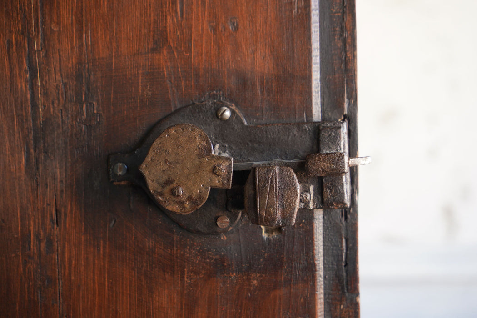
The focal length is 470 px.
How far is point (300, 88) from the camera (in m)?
0.345
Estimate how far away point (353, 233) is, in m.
0.349
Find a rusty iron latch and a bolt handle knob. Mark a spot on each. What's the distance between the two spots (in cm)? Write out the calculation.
Rusty iron latch: at (238, 167), depth ≈ 33.2 cm
Bolt handle knob: at (272, 196), depth ≈ 31.4 cm
Difference in the image plane ≈ 2.9 cm
Depth difference = 33.2 - 31.4 = 1.8 cm
Straight-line distance = √(difference in the image plane² + depth difference²) = √(2.9² + 1.8²) = 3.4 cm
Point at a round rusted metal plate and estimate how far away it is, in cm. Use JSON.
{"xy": [184, 168], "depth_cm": 32.9}
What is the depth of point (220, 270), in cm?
35.8
